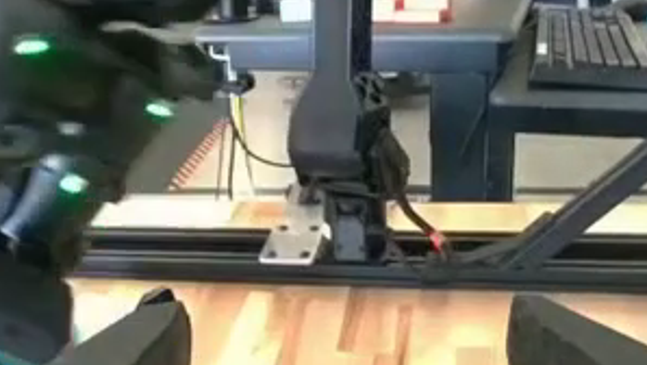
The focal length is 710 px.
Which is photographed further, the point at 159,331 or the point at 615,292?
the point at 615,292

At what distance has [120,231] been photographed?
71.1 cm

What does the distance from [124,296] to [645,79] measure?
0.672 meters

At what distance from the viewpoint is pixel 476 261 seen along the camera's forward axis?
0.608 metres

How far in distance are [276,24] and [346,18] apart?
0.510 meters

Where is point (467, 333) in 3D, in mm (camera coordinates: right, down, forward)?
(110, 117, 545)

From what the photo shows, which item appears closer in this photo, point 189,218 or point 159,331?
point 159,331

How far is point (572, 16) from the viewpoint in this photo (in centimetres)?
122.4

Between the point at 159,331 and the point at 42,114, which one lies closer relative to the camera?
the point at 159,331

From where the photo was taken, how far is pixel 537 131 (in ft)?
2.913

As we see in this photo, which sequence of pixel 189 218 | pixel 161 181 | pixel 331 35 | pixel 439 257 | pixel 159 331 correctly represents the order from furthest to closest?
1. pixel 161 181
2. pixel 189 218
3. pixel 439 257
4. pixel 331 35
5. pixel 159 331

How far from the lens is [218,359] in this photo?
524 mm

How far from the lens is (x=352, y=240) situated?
610 mm

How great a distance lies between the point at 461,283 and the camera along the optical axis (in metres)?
0.605

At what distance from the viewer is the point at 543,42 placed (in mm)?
1024

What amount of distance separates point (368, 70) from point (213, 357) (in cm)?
25.5

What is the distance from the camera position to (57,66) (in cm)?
30.1

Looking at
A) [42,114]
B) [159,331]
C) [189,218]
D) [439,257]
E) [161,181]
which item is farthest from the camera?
[161,181]

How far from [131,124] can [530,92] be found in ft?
2.219

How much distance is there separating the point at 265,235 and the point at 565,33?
0.646 metres

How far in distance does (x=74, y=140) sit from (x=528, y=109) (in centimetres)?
66.8

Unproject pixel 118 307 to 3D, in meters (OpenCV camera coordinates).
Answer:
(-0.179, 0.109, 0.600)

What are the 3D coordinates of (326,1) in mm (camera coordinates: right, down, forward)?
(1, -136, 533)
